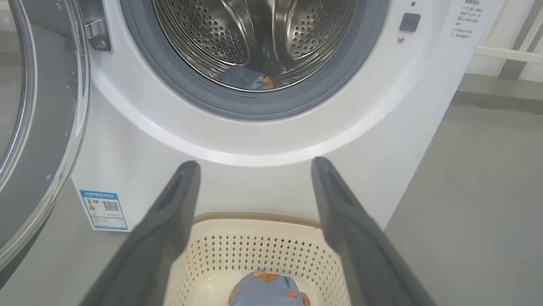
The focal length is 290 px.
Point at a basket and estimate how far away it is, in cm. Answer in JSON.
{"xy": [236, 247], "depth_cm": 51.6}
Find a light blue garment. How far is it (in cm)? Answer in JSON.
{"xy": [267, 300], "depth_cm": 45.1}
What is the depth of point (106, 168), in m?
0.471
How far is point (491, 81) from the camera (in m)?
1.370
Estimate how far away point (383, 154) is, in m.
0.460
